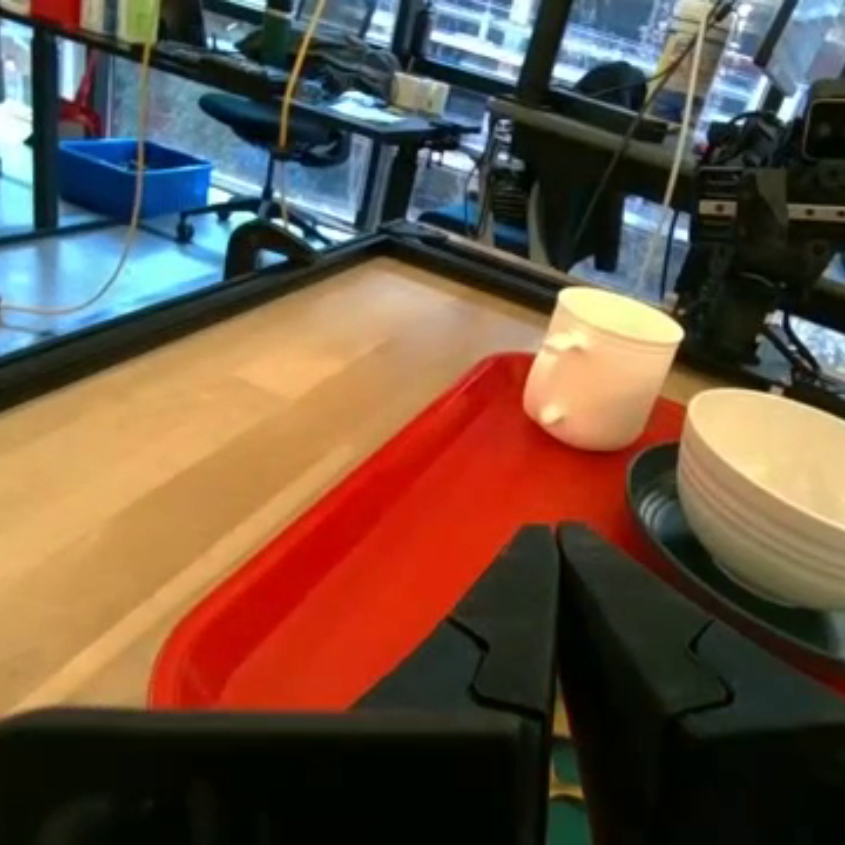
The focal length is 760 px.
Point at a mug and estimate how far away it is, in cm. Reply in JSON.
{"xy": [604, 360], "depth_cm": 48.3}
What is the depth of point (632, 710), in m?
0.068
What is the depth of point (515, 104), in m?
1.125
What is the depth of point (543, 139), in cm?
112.1
